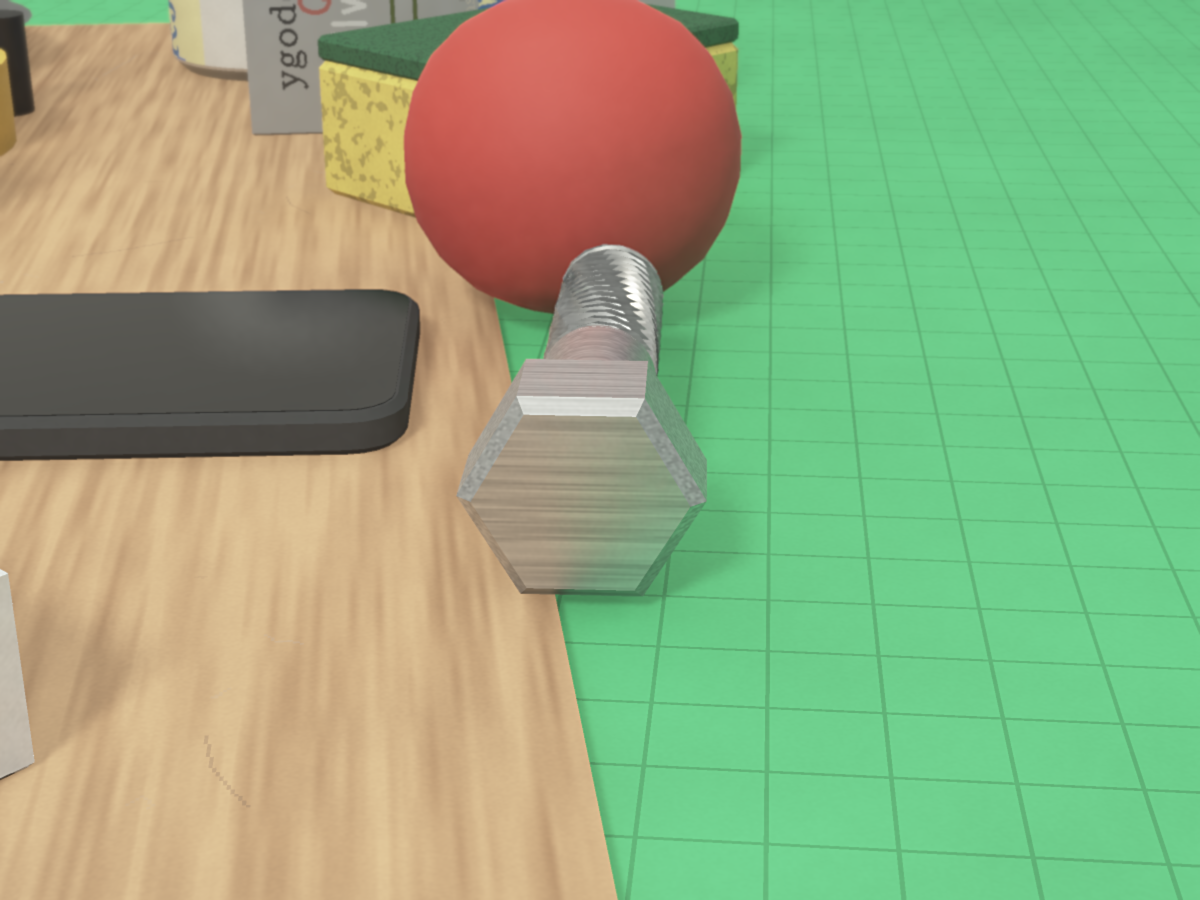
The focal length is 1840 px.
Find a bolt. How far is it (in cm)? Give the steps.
Pixel: (589, 444)
Endpoints: (510, 386), (706, 490)
Size in pixels = sqrt((706 - 510)^2 + (490 - 386)^2) = 222 px
Physical size: about 3.2 cm
Depth = focal length * physical size / size in pixels = 1840 * 3.2 / 222 = 26.5 cm
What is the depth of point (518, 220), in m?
0.35
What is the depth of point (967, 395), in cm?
35.2
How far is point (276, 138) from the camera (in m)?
0.53
